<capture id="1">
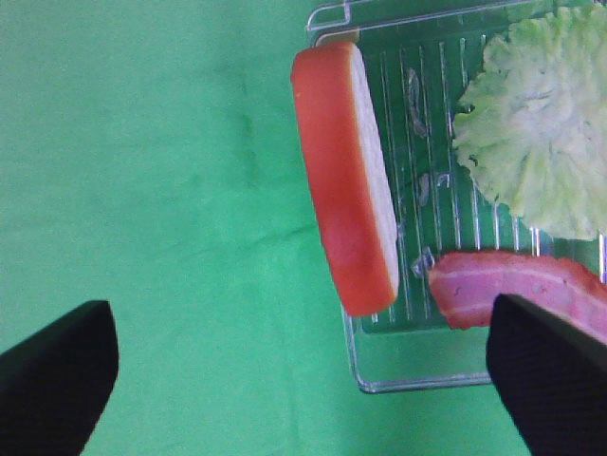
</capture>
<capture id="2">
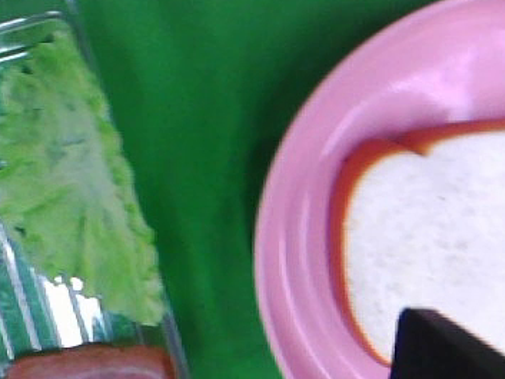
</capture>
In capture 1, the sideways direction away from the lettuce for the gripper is left.
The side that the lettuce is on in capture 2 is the left.
